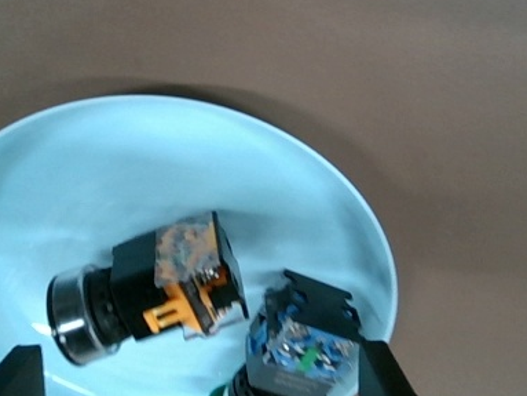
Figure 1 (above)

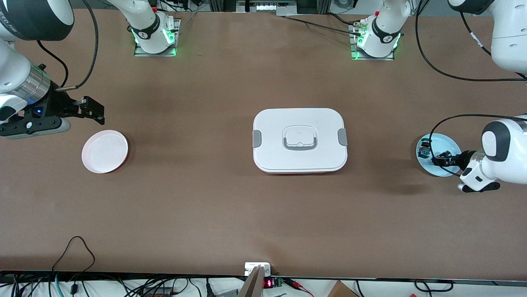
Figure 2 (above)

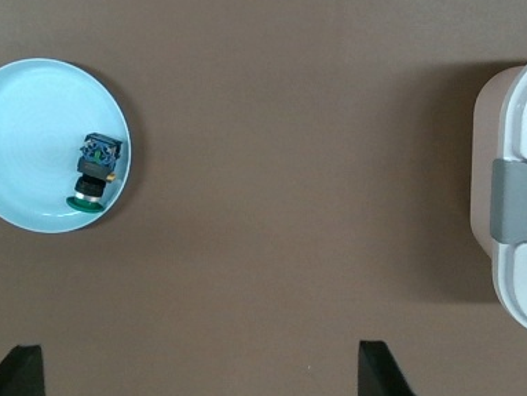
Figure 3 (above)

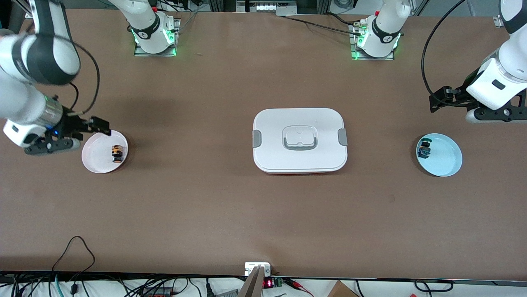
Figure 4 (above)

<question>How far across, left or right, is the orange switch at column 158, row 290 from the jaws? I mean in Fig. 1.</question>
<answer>left by 0.017 m</answer>
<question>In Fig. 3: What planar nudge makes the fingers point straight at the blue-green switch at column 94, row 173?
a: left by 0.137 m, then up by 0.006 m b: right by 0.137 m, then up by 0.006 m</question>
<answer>a: left by 0.137 m, then up by 0.006 m</answer>
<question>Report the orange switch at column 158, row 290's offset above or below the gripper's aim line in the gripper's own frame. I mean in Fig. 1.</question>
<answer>up by 0.014 m</answer>
